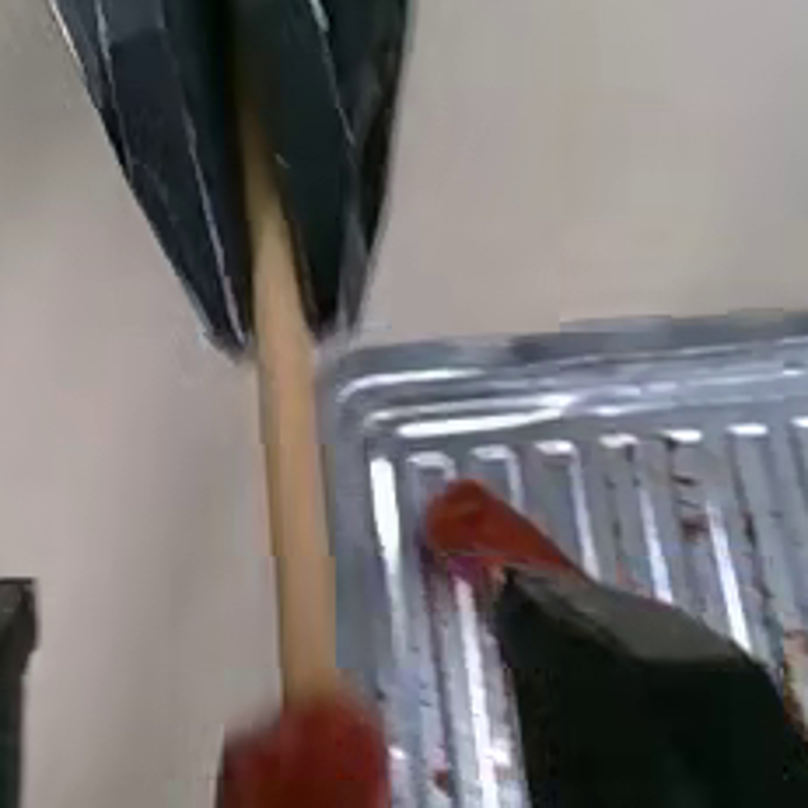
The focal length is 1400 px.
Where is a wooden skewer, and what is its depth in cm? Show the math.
Position in the image: (281, 327)
Edge pixels: (265, 132), (313, 694)
Size in the image = √((313 - 265)² + (694 - 132)²) = 564 px
Actual size ≈ 4.7 cm
Distance from the camera = focal length · actual size / size in the image = 1400 · 4.7 / 564 = 11.7 cm
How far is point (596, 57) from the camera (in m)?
0.318
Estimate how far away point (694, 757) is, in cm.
6.9
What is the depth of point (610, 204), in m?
0.301
